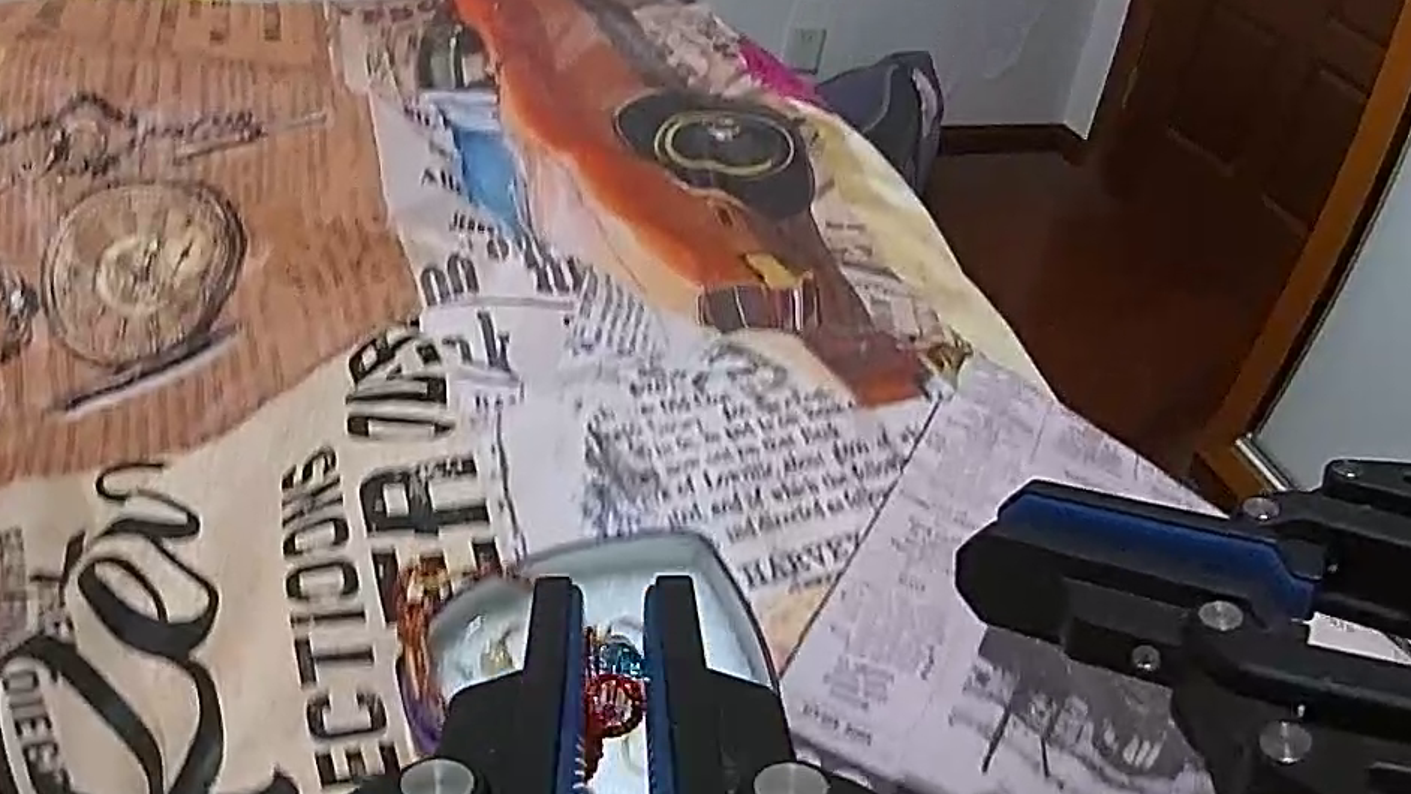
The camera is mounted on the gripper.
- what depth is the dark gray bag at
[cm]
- 153.0 centimeters
